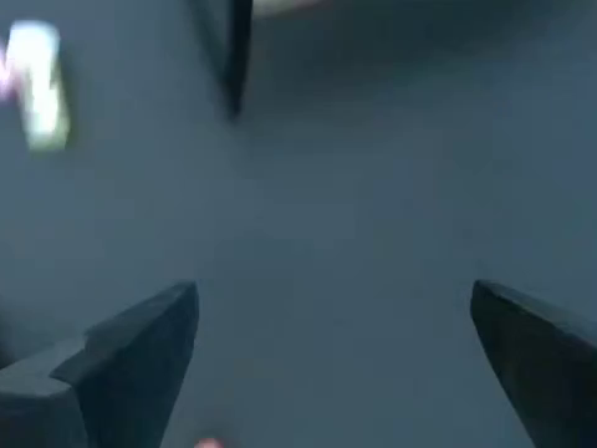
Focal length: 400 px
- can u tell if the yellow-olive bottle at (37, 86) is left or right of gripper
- For the yellow-olive bottle at (37, 86), it's left.
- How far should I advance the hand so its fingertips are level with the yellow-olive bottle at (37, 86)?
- Around 0.179 meters to go.
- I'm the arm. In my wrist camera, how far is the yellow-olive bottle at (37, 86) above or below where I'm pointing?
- Around 0.053 meters up, I think.
